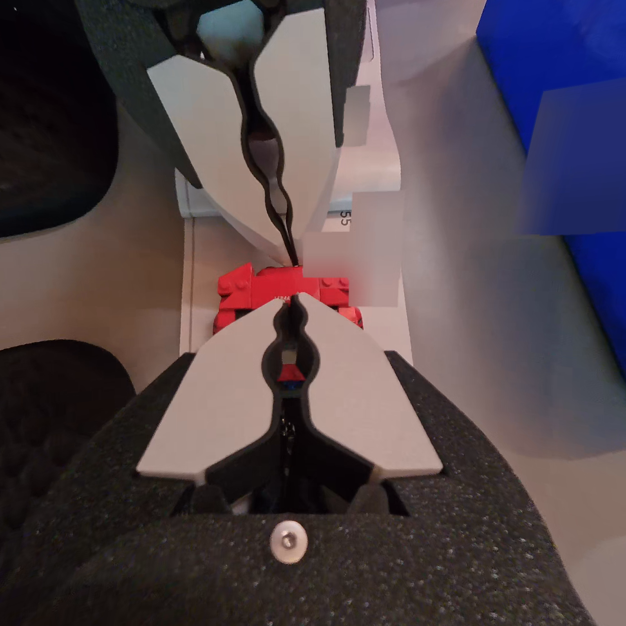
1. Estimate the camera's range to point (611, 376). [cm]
17.5 cm.
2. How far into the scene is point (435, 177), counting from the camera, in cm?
20.5 cm.
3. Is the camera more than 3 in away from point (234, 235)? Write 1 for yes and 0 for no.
1
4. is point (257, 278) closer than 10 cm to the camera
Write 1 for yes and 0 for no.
0
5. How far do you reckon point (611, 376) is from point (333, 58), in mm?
202 mm.
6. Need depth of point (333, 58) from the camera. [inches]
4.4 in.
